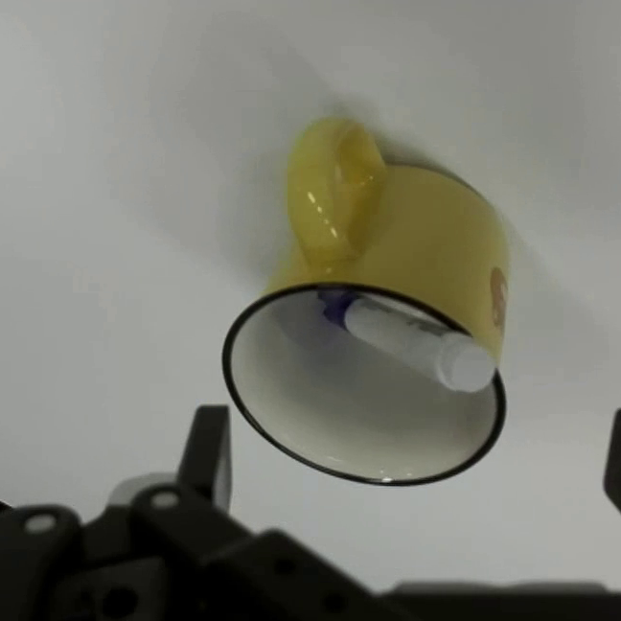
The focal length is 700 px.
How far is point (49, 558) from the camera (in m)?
0.100
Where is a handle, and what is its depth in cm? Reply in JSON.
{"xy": [336, 166], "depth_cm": 21.8}
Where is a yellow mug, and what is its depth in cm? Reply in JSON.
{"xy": [400, 233], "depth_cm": 22.7}
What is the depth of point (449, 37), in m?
0.231
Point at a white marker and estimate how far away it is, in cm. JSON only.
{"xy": [438, 351], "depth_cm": 19.1}
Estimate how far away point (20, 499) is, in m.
0.579
